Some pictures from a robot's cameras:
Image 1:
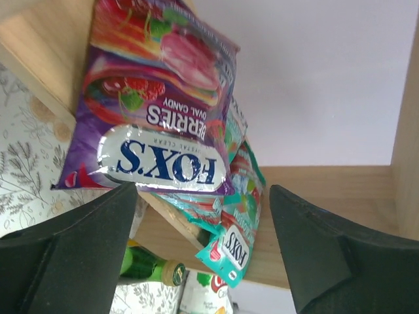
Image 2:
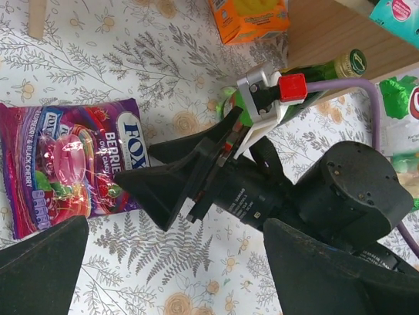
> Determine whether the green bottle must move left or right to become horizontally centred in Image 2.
left
